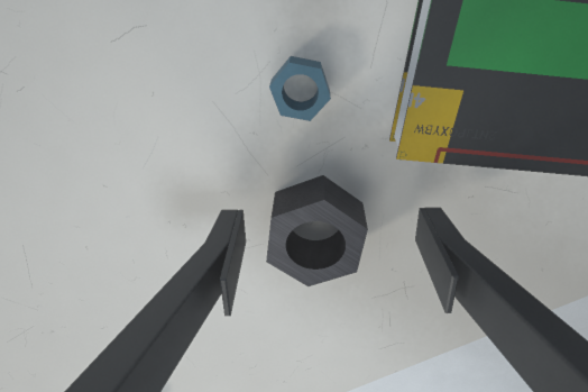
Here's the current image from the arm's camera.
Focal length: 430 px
Q1. Tell me how to nudge the arm so it's aiming right at the nut near (321, 253). No need to be exact.
A1. Left by 3 millimeters / down by 21 millimeters.

Q2. Needed: the hand-frame displacement taking the fingertips to the nut near (300, 106). No need to be exact.
A2. Left by 12 millimeters / up by 45 millimeters / forward by 11 millimeters.

Q3. am I lined up on the spot at pixel (241, 27) to within 35 millimeters
A3. No.

Q4. how far up or down should you move the gripper, in its own frame, to line up on the spot at pixel (564, 231)? No need to be exact.
A4. Down by 15 millimeters.

Q5. is the spot at pixel (564, 231) more right than the gripper fingers
A5. Yes.

